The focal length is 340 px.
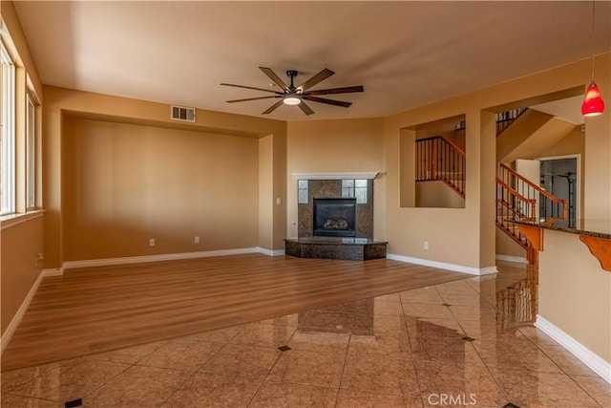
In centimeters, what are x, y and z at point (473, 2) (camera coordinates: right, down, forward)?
(140, -168, 281)

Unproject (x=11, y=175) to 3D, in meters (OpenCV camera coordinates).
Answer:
(-3.01, -0.29, 3.46)

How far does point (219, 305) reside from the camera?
11.9 ft

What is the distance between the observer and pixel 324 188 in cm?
691

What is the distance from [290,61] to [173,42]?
1.29 meters

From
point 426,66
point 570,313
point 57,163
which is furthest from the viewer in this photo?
point 57,163

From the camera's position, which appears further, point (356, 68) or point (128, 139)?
point (128, 139)

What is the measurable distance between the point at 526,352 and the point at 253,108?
5.21m

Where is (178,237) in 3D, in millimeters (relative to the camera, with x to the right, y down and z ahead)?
(-2414, 633, 6379)

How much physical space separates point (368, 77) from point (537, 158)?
6010 mm

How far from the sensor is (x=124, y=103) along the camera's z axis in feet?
17.7

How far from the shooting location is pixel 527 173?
8.00 meters

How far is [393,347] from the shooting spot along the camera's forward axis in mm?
2609

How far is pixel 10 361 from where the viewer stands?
2.35 metres

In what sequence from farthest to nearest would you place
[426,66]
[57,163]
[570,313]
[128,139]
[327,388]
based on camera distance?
1. [128,139]
2. [57,163]
3. [426,66]
4. [570,313]
5. [327,388]

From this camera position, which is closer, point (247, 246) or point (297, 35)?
point (297, 35)

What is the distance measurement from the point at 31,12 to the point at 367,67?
11.2 feet

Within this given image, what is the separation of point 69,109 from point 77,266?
249cm

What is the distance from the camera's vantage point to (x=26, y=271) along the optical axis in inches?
140

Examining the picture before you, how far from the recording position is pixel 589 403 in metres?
1.88

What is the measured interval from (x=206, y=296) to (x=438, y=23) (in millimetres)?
3752

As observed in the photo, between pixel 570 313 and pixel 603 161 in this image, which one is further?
pixel 603 161

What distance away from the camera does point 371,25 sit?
10.4 ft
